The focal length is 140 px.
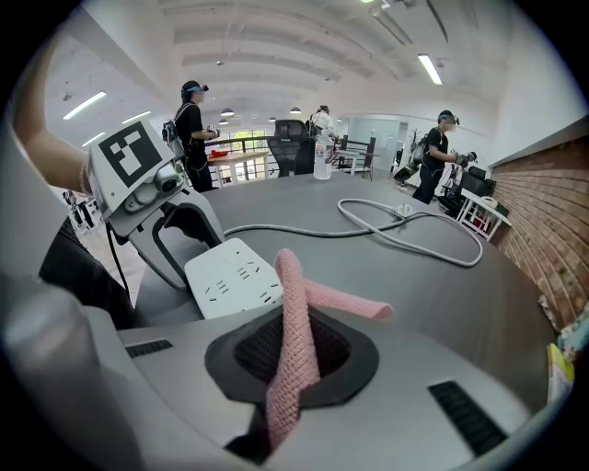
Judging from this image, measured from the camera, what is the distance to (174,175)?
11.8 centimetres

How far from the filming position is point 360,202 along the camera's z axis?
376 millimetres

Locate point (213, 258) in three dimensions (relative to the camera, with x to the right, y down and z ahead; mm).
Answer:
(-104, 32, 155)

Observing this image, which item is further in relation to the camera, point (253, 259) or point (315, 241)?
point (315, 241)

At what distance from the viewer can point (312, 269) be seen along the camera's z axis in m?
0.184

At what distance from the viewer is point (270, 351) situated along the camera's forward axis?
66 millimetres

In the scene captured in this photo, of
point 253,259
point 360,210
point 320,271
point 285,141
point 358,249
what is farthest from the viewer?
point 285,141

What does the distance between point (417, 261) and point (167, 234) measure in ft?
1.645

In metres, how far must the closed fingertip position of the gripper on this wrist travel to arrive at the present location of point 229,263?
0.086

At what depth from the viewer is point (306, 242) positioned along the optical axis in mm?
232

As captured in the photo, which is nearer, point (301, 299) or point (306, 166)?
point (301, 299)

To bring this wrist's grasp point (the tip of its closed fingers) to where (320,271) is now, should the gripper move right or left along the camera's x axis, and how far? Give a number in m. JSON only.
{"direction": "right", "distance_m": 0.040}

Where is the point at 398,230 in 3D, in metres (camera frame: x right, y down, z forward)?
(0.227, -0.006, 0.265)

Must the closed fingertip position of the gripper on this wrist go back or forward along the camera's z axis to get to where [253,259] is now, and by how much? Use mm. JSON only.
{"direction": "forward", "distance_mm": 51}

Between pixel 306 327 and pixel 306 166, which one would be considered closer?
pixel 306 327

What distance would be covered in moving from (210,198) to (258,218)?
24.2cm

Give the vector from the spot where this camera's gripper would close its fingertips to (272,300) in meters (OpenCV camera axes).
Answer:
(-0.015, 0.009, 0.011)

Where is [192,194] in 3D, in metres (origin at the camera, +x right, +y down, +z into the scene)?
(-0.146, -0.054, 0.164)

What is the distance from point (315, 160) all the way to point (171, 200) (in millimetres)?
542

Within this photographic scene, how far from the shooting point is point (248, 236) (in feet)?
0.796

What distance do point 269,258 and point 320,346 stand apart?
0.147 metres

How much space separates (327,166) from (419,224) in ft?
1.321

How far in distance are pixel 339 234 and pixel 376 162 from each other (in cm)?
595.3

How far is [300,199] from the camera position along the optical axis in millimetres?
385

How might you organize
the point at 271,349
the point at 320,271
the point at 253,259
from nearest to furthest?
the point at 271,349 < the point at 253,259 < the point at 320,271

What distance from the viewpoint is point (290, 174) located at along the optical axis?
147.4 centimetres

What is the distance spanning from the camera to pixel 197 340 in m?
0.098
